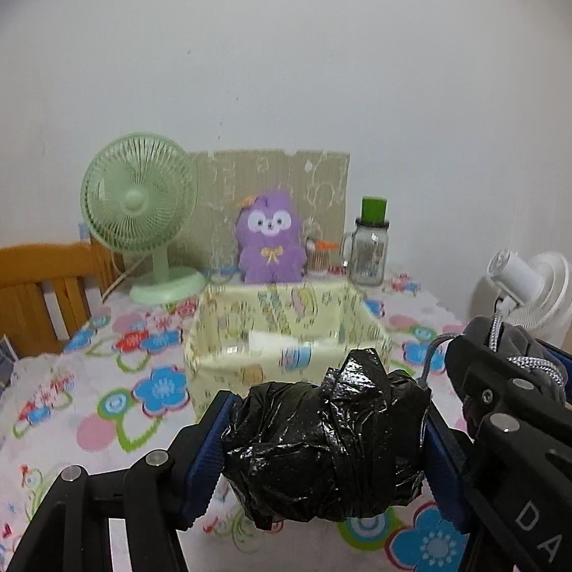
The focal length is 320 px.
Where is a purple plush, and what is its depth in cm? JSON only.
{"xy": [269, 242], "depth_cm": 61.2}
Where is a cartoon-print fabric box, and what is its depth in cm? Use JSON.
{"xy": [287, 336], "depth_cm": 42.3}
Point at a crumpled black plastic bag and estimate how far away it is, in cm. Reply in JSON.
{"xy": [326, 438], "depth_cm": 8.4}
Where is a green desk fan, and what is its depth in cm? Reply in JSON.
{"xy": [139, 209], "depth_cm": 42.7}
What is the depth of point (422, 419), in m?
0.089
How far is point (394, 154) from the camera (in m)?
0.684
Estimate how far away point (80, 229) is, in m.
0.598
